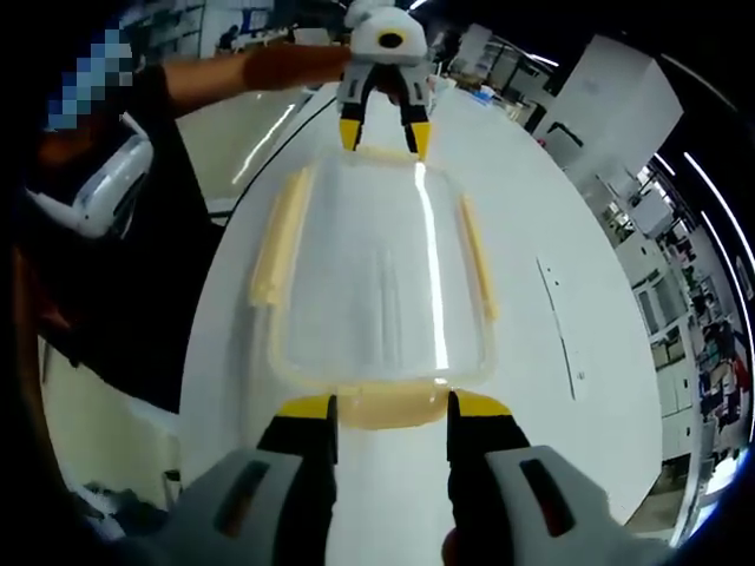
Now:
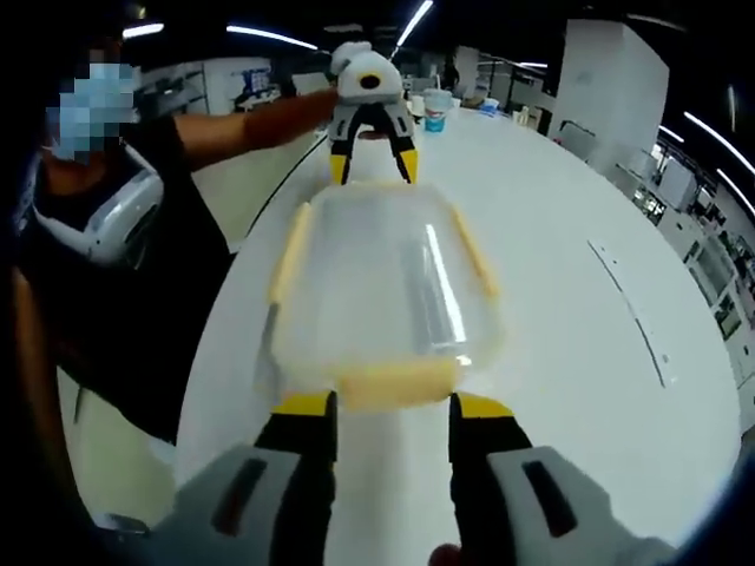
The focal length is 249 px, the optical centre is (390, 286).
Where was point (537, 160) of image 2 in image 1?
[515, 164]
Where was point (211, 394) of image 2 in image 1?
[210, 363]
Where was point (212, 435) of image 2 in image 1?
[213, 398]
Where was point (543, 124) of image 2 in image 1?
[532, 120]
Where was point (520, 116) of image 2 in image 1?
[513, 110]
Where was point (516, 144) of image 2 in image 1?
[499, 141]
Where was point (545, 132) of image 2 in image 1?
[532, 130]
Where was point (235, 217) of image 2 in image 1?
[208, 161]
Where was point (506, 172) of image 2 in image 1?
[481, 174]
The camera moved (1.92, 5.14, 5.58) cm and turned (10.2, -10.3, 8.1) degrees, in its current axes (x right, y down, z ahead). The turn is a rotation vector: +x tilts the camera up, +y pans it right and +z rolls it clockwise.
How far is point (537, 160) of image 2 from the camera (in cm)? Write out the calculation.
In image 1: (515, 164)
Lens distortion: too large to triangulate
Estimated depth ≈ 64.3 cm
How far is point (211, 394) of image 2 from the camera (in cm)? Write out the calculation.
In image 1: (210, 363)
Lens distortion: too large to triangulate
Estimated depth ≈ 16.8 cm
